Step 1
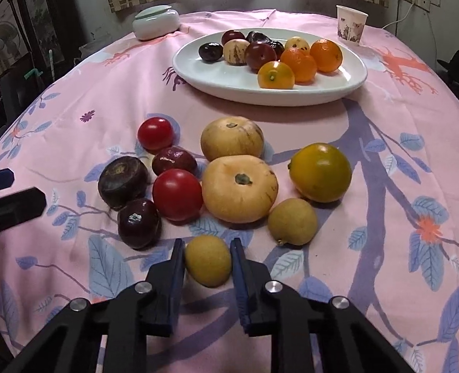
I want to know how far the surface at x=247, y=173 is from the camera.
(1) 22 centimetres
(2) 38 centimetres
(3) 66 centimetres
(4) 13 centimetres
(4) 13 centimetres

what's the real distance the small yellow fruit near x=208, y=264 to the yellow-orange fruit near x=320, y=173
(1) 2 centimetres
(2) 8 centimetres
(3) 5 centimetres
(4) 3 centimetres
(2) 8 centimetres

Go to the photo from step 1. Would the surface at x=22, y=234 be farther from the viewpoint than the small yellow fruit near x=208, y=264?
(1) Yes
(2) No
(1) Yes

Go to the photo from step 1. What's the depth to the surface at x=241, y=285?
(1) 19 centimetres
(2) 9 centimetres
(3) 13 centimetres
(2) 9 centimetres

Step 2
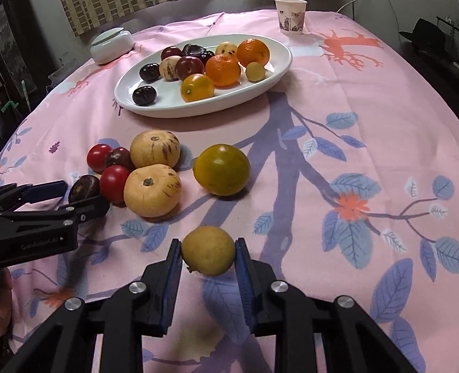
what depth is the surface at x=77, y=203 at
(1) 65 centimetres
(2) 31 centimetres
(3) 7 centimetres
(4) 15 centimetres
(4) 15 centimetres

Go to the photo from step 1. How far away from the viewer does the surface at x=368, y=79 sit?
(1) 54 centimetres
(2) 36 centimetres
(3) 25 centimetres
(3) 25 centimetres

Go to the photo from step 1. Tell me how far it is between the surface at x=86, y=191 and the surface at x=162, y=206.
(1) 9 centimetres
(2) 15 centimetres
(1) 9 centimetres

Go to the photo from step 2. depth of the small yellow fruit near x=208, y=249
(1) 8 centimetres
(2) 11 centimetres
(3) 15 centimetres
(2) 11 centimetres

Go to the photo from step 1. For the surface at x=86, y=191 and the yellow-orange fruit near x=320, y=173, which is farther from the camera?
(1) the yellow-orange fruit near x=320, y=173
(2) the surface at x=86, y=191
(2) the surface at x=86, y=191

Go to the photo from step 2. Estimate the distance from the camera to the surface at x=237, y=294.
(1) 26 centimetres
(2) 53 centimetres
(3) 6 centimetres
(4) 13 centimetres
(4) 13 centimetres

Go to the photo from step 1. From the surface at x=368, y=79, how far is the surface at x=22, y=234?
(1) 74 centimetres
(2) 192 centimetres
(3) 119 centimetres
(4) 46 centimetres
(4) 46 centimetres

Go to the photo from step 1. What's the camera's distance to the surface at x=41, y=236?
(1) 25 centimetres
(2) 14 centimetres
(2) 14 centimetres

